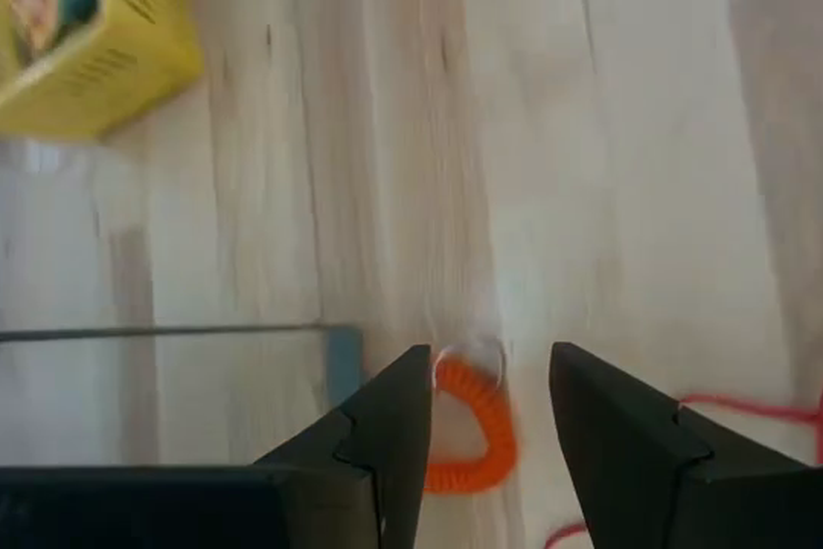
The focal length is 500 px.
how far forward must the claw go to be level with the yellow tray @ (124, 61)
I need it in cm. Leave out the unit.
12.6

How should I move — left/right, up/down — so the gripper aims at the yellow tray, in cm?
left: 14.7 / up: 7.1

